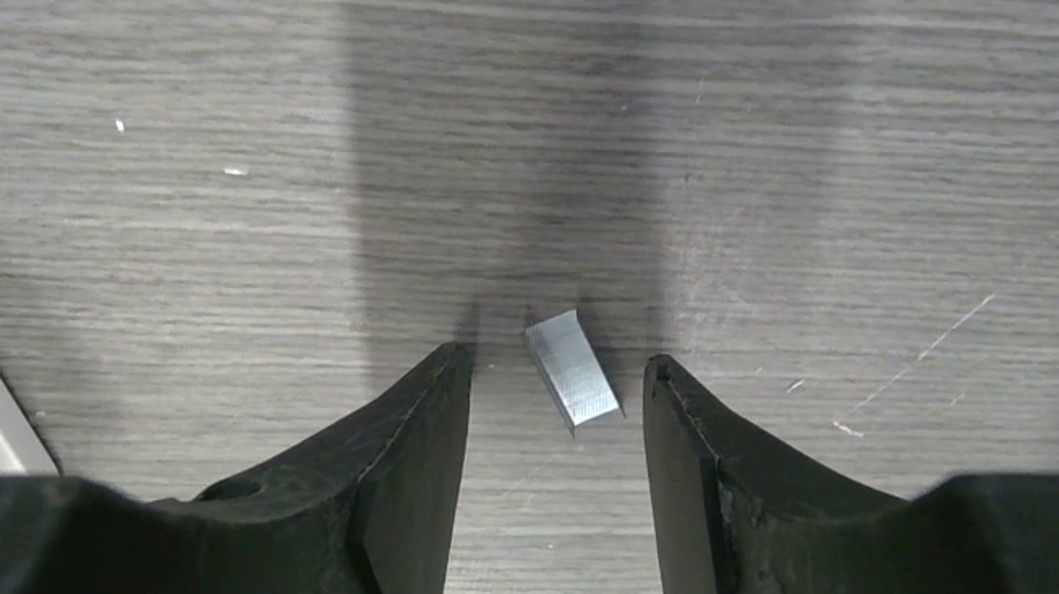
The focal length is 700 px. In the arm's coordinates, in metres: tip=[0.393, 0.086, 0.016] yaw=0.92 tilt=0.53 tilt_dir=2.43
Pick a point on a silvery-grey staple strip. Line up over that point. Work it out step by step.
Silvery-grey staple strip: at (556, 340)
Spot straight below the gripper: (552, 355)
Offset right in the image ~ 0.001 m
Offset up in the image ~ 0.003 m
Image right, in the arm's axes = (cos(yaw), sin(yaw)) = (cos(0.92), sin(0.92)) = (0.606, 0.796)
Image up, in the arm's axes = (-sin(yaw), cos(yaw)) = (-0.796, 0.606)
Move = offset right * image right + offset up * image up = 0.001 * (0.606, 0.796) + 0.003 * (-0.796, 0.606) = (-0.002, 0.003) m
Target = tip + move = (0.393, 0.086) + (-0.002, 0.003) = (0.391, 0.089) m
Distance to move = sqrt((-0.002)**2 + 0.003**2) = 0.004 m
Lined up before moving (within 0.02 m)? 0.004 < 0.02, so yes
